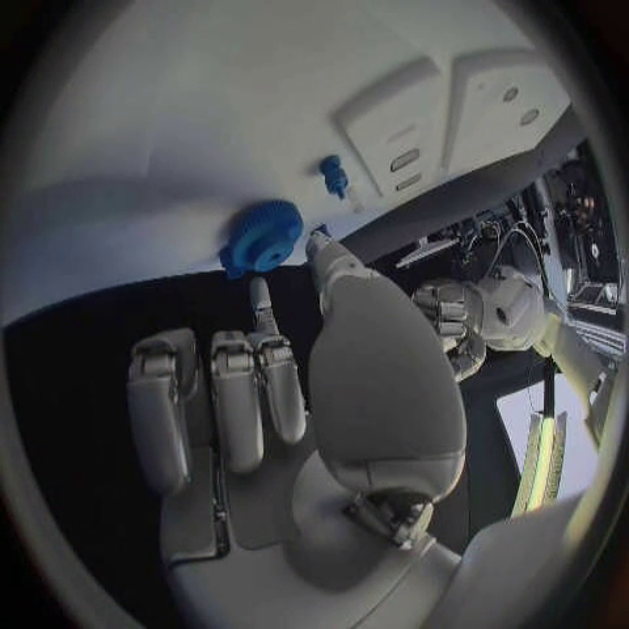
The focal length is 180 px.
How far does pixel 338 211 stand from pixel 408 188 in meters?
0.07

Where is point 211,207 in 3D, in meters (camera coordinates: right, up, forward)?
(-0.058, 0.051, 0.088)

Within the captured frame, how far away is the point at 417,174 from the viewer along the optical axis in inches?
4.50

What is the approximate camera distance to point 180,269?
0.13 meters

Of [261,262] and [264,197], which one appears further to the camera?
[261,262]

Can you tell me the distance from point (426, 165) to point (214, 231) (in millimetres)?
168

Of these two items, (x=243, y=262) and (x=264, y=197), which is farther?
(x=243, y=262)

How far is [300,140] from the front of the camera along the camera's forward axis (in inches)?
2.78

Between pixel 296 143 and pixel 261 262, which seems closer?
pixel 296 143

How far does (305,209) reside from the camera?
0.14m

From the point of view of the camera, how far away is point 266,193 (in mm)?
100

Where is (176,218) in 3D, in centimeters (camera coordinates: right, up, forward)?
(-7.7, 4.4, 7.9)

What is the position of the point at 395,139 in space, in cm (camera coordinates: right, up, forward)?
(4.7, 7.8, 7.3)

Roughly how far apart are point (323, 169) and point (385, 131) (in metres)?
0.04

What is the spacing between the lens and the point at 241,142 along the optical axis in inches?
2.31

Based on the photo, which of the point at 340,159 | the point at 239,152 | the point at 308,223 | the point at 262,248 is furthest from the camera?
the point at 308,223

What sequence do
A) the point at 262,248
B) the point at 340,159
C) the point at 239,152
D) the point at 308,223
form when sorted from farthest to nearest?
1. the point at 308,223
2. the point at 262,248
3. the point at 340,159
4. the point at 239,152

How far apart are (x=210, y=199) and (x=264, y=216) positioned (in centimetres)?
3.7

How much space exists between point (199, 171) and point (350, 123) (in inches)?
2.78

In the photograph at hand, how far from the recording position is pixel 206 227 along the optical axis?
4.01 inches

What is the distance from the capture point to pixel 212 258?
14.7 cm

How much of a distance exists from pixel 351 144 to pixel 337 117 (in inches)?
0.92

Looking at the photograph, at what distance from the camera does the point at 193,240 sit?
0.11 meters
